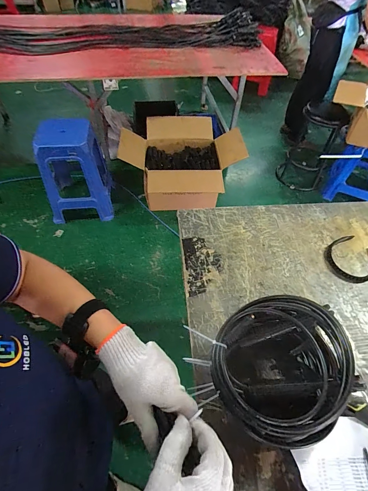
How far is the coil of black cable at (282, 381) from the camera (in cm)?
51.3
